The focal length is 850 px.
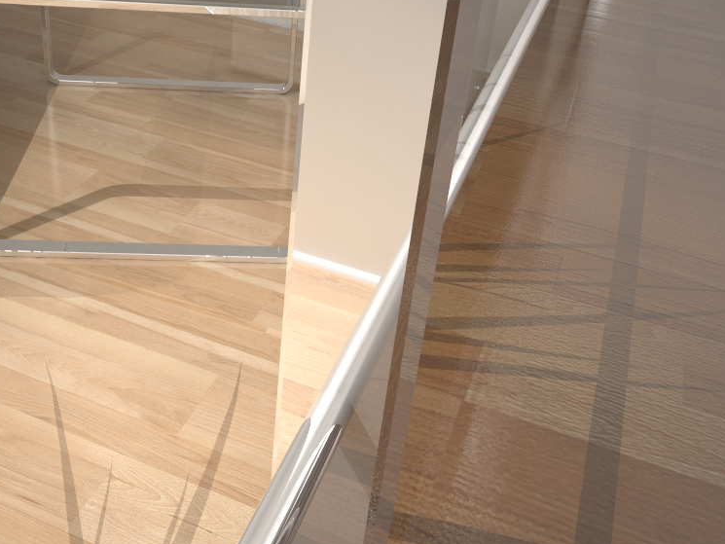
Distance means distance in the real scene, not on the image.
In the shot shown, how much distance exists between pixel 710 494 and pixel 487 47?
124cm

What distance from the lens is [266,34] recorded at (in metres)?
1.82

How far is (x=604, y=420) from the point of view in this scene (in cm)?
39

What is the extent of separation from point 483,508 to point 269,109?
128cm

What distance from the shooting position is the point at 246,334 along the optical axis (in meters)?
1.07

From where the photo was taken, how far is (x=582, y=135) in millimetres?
598

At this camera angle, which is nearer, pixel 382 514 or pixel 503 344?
pixel 382 514

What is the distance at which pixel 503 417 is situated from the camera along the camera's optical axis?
38cm

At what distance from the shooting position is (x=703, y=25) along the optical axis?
808mm

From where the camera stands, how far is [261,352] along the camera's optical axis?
1048mm

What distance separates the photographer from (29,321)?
1043 mm

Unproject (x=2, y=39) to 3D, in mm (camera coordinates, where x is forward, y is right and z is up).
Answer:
(1670, -743, 472)

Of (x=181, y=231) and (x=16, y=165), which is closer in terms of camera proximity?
(x=181, y=231)

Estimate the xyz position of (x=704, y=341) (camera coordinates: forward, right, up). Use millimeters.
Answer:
(438, 166, -32)

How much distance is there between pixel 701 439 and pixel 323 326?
244 millimetres

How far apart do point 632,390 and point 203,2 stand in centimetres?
71

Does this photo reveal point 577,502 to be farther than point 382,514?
Yes

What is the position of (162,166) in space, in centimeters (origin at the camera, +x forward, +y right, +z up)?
(135, -32, 17)

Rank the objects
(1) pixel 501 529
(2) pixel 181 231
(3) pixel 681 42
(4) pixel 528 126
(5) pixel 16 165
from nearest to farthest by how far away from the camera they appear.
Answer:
(1) pixel 501 529, (4) pixel 528 126, (3) pixel 681 42, (2) pixel 181 231, (5) pixel 16 165

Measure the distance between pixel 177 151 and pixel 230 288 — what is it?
1.19 ft

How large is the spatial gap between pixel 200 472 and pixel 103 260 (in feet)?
1.23

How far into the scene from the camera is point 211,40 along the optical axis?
1769 mm

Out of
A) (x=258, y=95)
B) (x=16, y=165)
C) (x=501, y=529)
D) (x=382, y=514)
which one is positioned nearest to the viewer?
(x=382, y=514)
